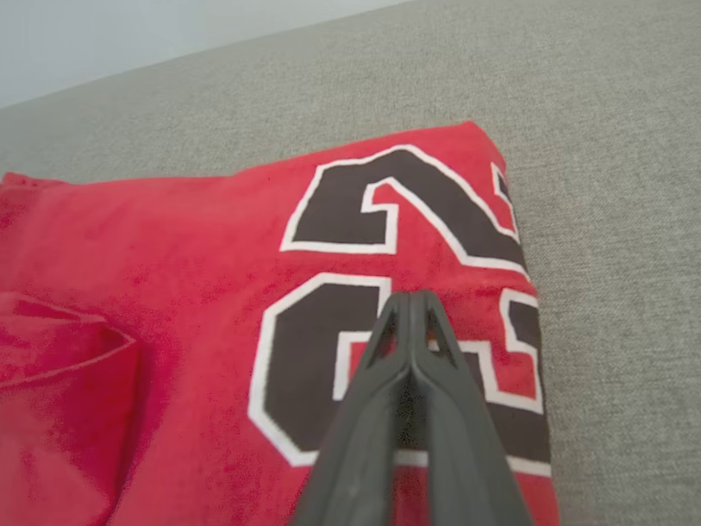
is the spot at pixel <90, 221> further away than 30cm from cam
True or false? False.
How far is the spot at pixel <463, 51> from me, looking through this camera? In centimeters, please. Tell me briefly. The camera is separated from the spot at pixel <463, 51> by 23.2cm.
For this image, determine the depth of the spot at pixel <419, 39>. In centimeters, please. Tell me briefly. Relative to the camera, the spot at pixel <419, 39> sits at a depth of 25.8cm.
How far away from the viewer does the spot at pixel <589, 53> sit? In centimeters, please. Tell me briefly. The estimated depth of the spot at pixel <589, 53> from the camera is 19.6cm.
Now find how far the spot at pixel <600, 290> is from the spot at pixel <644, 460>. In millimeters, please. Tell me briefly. The distance from the spot at pixel <644, 460> to the spot at pixel <600, 290> is 51mm.
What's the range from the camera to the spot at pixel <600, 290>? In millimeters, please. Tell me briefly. In camera coordinates, the spot at pixel <600, 290> has a depth of 120mm.
